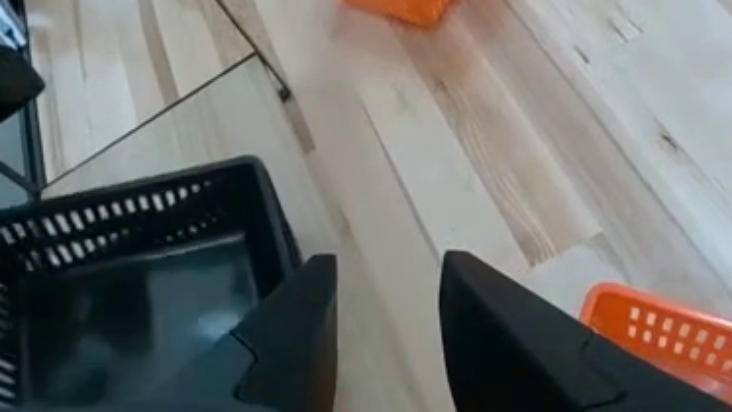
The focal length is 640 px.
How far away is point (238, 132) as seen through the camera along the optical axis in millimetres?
430

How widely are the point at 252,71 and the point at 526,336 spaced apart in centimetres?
40.1

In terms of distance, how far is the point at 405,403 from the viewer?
0.369m

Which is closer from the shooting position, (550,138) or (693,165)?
(693,165)

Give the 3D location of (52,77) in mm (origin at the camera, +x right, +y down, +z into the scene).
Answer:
(-307, -125, 603)

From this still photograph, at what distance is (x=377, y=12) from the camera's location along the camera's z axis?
0.484m

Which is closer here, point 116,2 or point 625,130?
point 625,130

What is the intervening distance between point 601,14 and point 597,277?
17.5 centimetres

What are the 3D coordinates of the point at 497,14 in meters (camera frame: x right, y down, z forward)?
(0.091, -0.134, 0.445)

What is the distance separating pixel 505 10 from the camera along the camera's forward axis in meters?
0.444

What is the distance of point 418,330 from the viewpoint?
1.253ft

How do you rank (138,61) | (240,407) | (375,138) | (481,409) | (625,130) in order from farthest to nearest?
(138,61) → (375,138) → (625,130) → (481,409) → (240,407)

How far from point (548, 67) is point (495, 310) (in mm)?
363

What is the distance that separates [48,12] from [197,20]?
0.688 ft

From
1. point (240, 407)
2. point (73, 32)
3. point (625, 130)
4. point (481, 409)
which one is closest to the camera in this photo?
point (240, 407)

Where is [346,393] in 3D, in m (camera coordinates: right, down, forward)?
(-0.012, 0.110, 0.383)

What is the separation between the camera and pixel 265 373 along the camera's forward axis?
6.6cm

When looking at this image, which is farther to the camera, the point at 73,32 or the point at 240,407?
the point at 73,32

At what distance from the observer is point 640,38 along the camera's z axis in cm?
40.0

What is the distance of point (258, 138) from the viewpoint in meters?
0.423

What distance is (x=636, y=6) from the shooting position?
0.409m

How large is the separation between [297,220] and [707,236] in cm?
22.8

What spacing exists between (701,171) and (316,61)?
272mm
